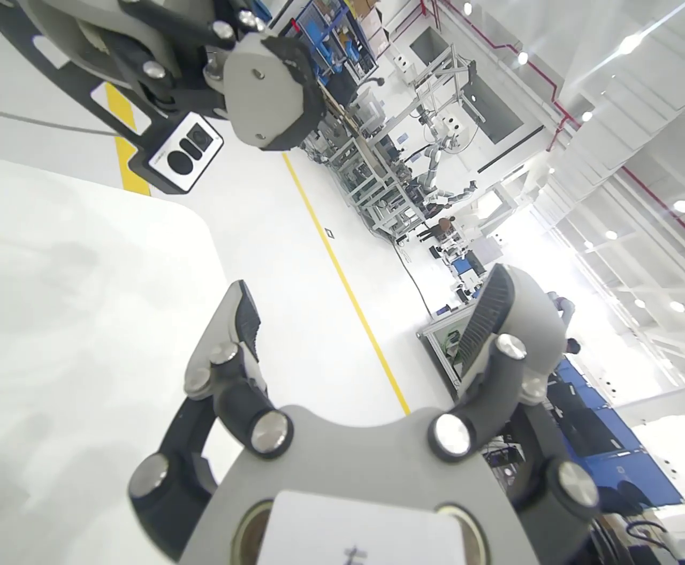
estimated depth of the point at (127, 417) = 0.26 m
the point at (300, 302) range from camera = 1.71 m
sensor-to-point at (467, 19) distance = 5.38 m
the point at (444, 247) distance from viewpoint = 6.29 m
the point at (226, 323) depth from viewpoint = 0.09 m
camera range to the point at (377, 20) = 4.16 m
